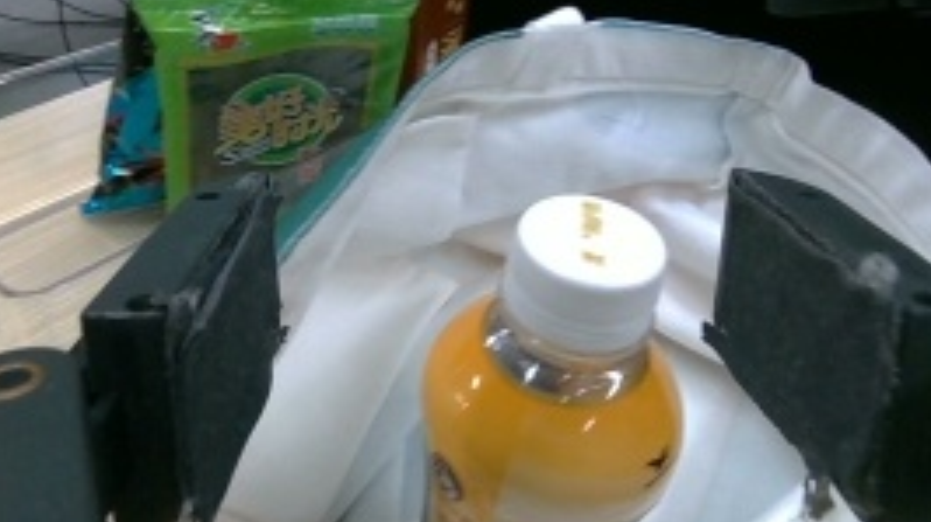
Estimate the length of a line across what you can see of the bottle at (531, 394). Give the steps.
Physical size ≈ 5.6 cm
Edges: (423, 385), (681, 407)
Apparent size = sqrt((681 - 423)^2 + (407 - 385)^2) = 259 px
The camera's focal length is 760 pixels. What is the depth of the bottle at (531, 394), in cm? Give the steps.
Distance = focal length * physical size / apparent size = 760 * 5.6 / 259 = 16.4 cm
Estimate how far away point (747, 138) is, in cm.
33.6
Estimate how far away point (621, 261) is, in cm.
14.5
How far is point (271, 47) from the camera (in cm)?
31.2
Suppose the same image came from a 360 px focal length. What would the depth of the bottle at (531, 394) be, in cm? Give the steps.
Distance = focal length * physical size / apparent size = 360 * 5.6 / 259 = 7.8 cm
